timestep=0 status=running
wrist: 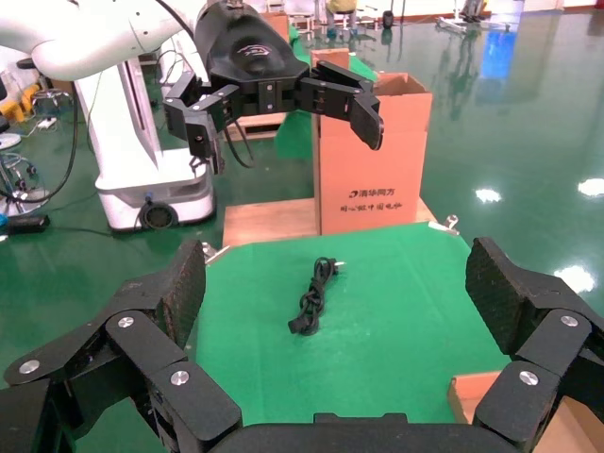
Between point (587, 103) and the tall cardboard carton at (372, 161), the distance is 3.08 meters.
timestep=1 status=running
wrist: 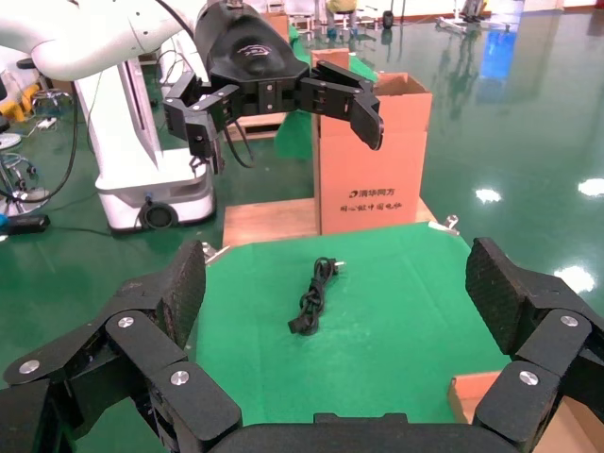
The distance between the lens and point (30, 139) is 3.52 meters.
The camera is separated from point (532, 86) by 3.95 meters.
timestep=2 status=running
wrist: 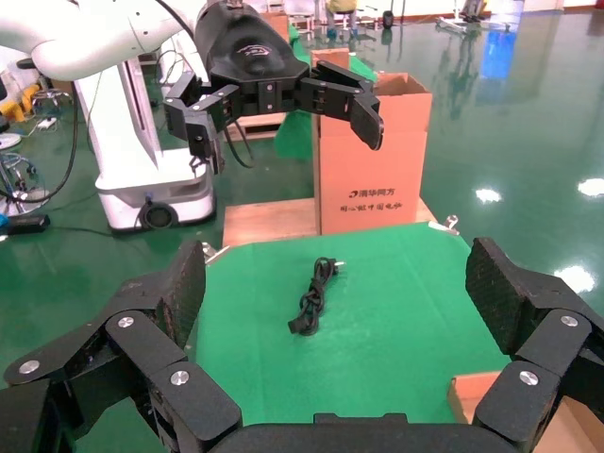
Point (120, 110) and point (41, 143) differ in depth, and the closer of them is point (120, 110).
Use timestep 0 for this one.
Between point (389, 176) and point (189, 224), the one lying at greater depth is point (189, 224).
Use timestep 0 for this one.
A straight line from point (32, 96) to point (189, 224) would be 2.97 meters long.
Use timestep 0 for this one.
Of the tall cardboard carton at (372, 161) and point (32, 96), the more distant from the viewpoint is point (32, 96).
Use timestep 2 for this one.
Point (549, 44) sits 5.14 meters from the camera.
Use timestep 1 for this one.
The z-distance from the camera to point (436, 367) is 0.67 meters.
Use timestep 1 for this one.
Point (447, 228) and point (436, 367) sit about 0.42 meters from each other.
